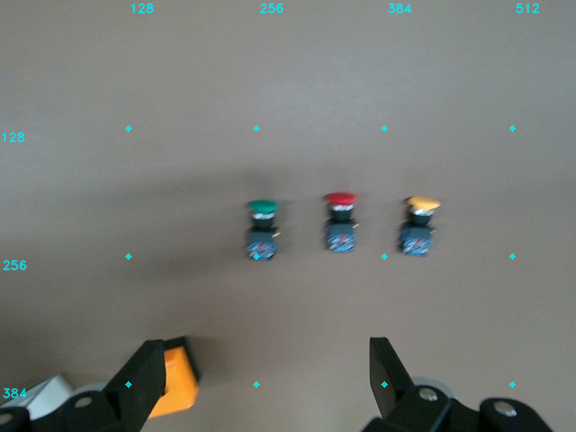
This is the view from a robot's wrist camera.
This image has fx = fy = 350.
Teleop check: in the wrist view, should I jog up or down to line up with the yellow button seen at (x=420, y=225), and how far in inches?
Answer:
Up: 0.4 in
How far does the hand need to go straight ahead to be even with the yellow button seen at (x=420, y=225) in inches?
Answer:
Roughly 12.8 in
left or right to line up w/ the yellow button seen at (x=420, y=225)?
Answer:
Right
